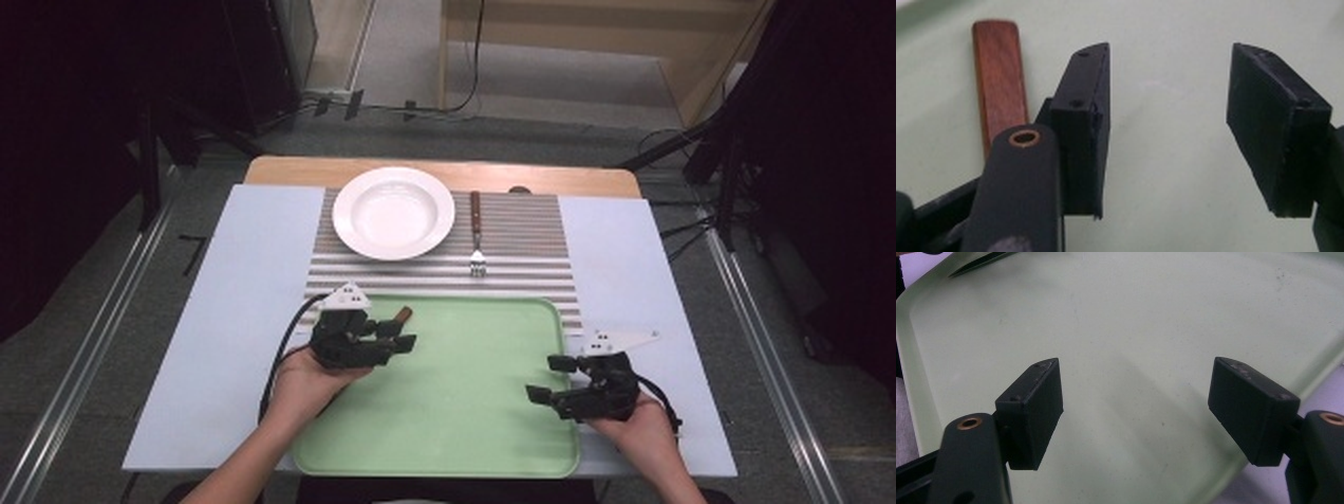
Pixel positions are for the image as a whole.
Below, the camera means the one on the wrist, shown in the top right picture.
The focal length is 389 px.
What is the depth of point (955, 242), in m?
0.062
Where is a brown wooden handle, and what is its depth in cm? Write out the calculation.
Pixel: (996, 79)
Opposite edges: (976, 89), (1023, 84)
Span in the image = √((1023 - 976)² + (89 - 84)²) = 47 px
Physical span ≈ 1.5 cm
Distance = focal length · physical span / span in the image = 389 · 1.5 / 47 = 12.4 cm
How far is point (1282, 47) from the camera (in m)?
0.205
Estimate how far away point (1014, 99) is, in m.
0.130
